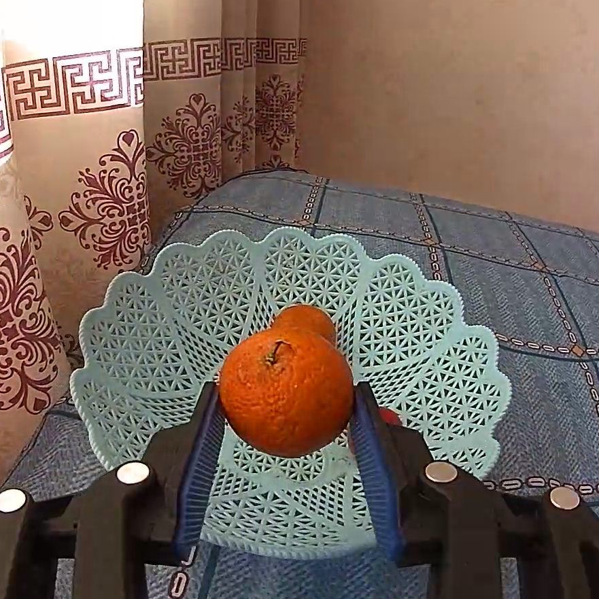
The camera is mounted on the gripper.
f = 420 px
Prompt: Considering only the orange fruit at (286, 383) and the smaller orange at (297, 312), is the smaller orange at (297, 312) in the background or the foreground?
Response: The background.

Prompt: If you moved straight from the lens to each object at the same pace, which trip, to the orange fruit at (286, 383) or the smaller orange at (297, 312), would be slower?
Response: The smaller orange.

